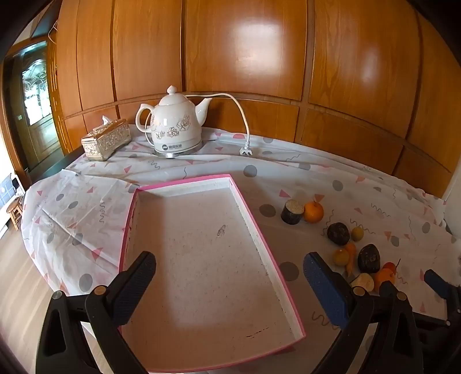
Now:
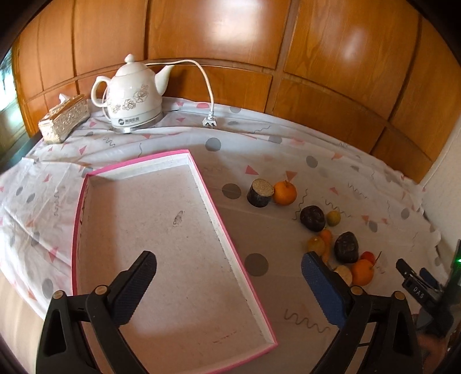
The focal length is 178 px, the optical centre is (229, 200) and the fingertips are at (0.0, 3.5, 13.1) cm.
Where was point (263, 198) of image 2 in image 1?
[295, 216]
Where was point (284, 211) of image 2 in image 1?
[313, 227]
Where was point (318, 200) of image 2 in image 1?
[343, 219]
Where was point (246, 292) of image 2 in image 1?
[279, 293]
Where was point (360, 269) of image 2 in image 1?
[381, 277]
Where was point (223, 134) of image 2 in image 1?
[258, 162]
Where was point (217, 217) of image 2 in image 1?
[256, 230]
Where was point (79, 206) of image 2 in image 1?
[129, 216]
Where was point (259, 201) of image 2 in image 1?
[291, 219]
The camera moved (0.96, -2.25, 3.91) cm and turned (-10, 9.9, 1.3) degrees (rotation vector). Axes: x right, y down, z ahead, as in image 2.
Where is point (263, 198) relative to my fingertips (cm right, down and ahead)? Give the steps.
In image 1: (295, 216)
Lens distortion: small
Without the rotation = (295, 216) rotated by (10, -9.9, -1.3) degrees = (262, 184)
Shift in y = 184 - 198 = -14 px
Pixels from centre = 184 - 200 = -16 px
Depth = (focal length * move down - pixels from centre * move ahead) / shift = (178 * (-2.25) - (-16) * 3.91) / (-14) = (-400.5 - (-62.56)) / (-14) = -337.94 / (-14) = 24.1 cm
Right of the camera = (x - centre x) * depth / focal length = (263 - 229) * 24.1 / 178 = 4.6 cm
Down from the camera = (y - centre y) * depth / focal length = (198 - 200) * 24.1 / 178 = -0.3 cm
From the fingertips = (right, down, depth) - fingertips = (4.6, -0.3, 24.1) - (0.0, 3.5, 13.1) = (4.6, -3.8, 11.0) cm
Between the fingers? no
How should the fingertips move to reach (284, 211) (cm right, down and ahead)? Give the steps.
In image 1: (313, 227)
Lens distortion: too large to triangulate
Estimated depth ~ 26.8 cm
Right of the camera ~ 8.6 cm
Down from the camera ~ 1.7 cm
From the fingertips = (right, down, depth) - fingertips = (8.6, 1.7, 26.8) - (0.0, 3.5, 13.1) = (8.6, -1.8, 13.7) cm
Between the fingers? no
